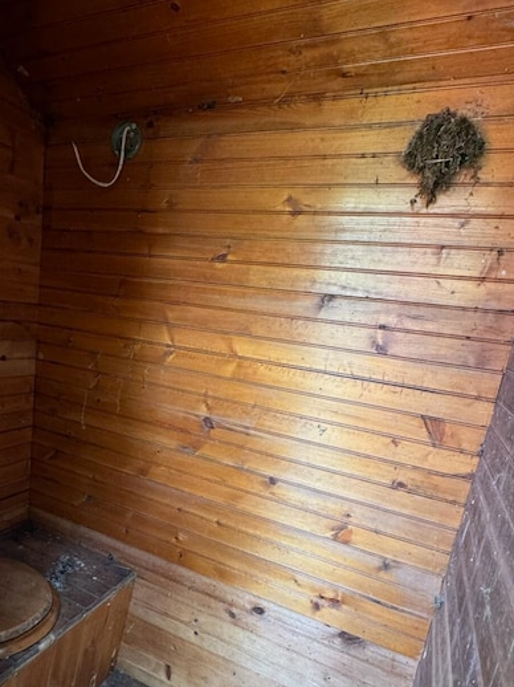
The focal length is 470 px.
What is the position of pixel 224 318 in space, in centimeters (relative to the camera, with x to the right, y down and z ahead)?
(-12, -7, 165)

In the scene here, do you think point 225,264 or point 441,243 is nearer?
point 441,243

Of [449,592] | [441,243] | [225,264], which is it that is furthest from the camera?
[225,264]

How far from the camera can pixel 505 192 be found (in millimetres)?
1350

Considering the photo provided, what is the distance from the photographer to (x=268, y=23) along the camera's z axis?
138cm

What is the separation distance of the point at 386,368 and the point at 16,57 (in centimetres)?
164

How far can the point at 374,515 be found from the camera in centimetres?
142

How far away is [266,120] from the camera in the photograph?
160 cm

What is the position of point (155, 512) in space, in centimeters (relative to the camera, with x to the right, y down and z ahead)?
(-40, 67, 174)

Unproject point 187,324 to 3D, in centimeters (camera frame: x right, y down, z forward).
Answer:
(-26, -6, 171)

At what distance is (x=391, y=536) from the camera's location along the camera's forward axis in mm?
1401

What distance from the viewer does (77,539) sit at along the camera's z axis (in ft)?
6.14

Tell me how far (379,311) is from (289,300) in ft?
0.90

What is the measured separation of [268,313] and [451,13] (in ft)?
2.67

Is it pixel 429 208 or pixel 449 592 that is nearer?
pixel 449 592

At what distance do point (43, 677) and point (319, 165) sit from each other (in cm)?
181

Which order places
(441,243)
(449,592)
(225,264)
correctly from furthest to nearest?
(225,264) > (441,243) > (449,592)

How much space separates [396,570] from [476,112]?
1.25 meters

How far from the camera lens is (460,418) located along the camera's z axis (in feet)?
4.45

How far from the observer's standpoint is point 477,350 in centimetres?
135

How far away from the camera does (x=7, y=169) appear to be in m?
1.80

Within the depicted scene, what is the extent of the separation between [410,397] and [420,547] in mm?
438
